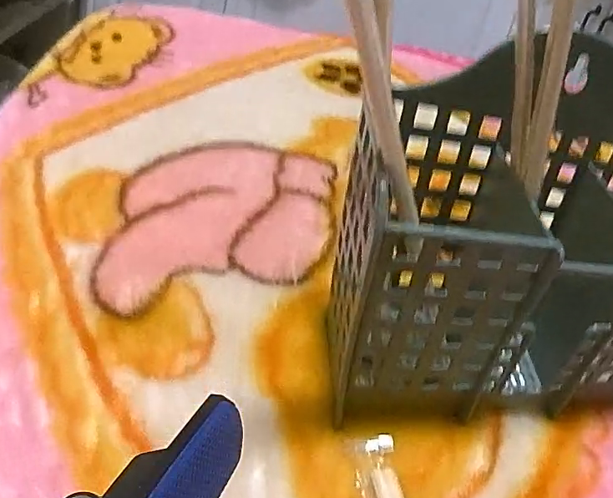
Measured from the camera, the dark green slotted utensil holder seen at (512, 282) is 0.164 m away.
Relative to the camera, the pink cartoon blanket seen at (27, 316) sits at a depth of 0.235 m.
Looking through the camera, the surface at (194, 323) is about 0.248 m away.
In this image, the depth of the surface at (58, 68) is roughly 0.438 m.
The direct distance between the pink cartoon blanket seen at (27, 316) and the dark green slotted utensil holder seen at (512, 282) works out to 0.227 m.
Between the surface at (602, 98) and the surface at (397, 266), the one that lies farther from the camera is the surface at (602, 98).
